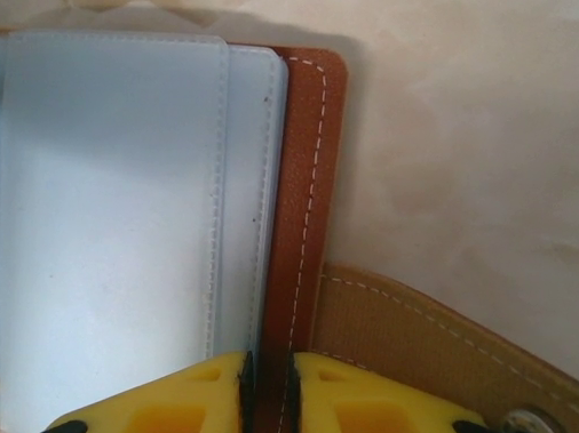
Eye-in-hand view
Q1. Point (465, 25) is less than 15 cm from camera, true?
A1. Yep.

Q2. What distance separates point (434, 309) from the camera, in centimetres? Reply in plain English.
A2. The depth of point (434, 309) is 8.6 cm.

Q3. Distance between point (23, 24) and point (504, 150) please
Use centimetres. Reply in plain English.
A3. Measured in 3D, the distance from point (23, 24) to point (504, 150) is 10.9 cm.

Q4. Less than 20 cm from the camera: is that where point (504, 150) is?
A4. Yep.

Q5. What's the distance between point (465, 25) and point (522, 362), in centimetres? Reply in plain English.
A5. The distance separating point (465, 25) and point (522, 362) is roughly 6.1 cm.

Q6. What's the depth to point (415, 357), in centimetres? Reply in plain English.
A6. Point (415, 357) lies at roughly 8.6 cm from the camera.

